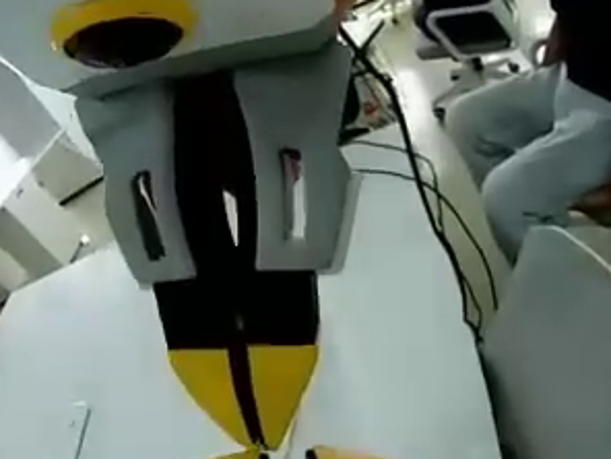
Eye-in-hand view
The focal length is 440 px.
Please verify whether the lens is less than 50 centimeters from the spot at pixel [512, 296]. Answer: Yes.
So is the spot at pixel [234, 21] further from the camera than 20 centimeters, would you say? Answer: No.
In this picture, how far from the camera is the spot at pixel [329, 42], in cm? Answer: 11 centimeters.
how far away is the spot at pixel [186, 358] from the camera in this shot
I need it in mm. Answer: 131 millimeters.
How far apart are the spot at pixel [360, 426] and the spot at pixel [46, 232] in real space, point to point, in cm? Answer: 313 centimeters.
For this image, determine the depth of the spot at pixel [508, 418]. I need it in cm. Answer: 34 centimeters.
